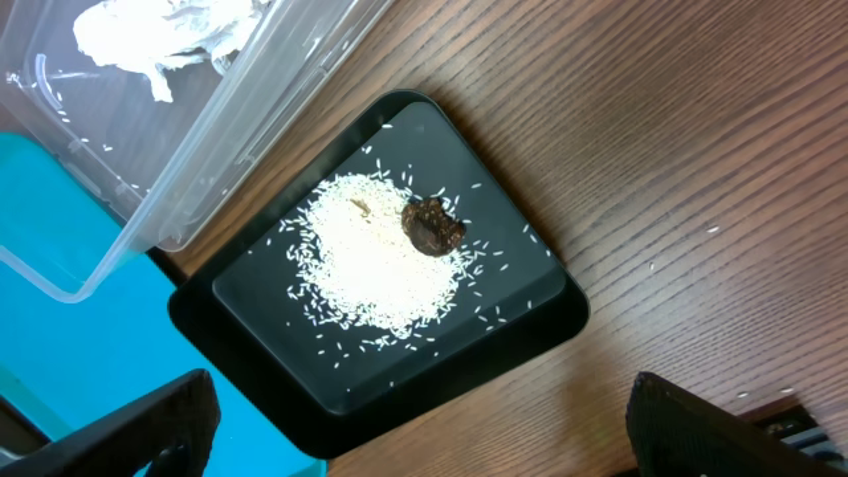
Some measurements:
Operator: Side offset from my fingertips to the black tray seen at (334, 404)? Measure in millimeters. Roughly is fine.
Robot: Just about 78mm to the left.
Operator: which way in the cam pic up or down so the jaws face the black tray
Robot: Should be down.
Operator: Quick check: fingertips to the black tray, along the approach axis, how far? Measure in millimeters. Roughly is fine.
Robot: 216mm in the pointing direction.
